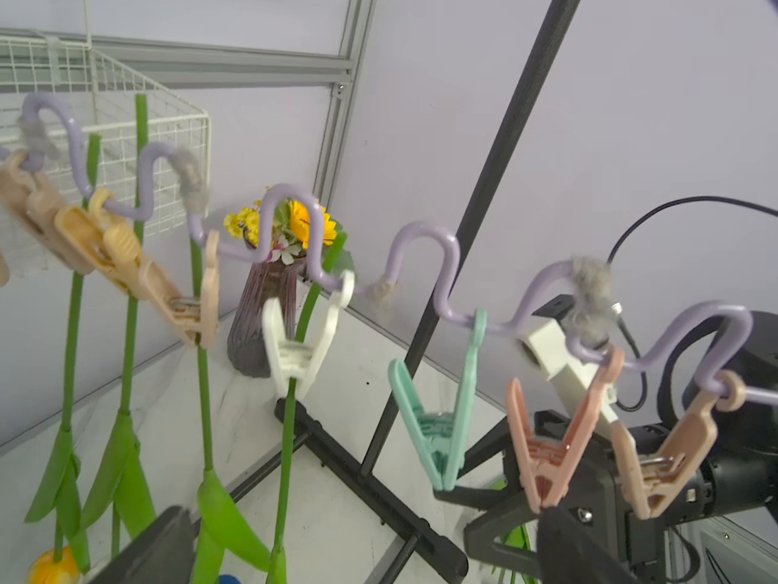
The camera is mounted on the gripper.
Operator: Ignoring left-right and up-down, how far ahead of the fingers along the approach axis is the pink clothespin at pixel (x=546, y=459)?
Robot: 8.5cm.
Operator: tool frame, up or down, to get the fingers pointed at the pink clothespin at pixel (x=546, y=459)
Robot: Down.
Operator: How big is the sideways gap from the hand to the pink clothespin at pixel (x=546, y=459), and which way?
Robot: Right 8.8cm.
